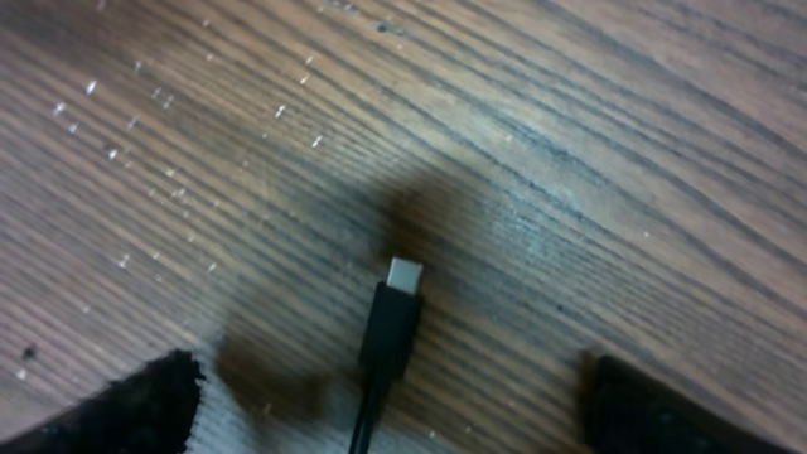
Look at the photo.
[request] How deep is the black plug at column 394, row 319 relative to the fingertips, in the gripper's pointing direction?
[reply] 9mm
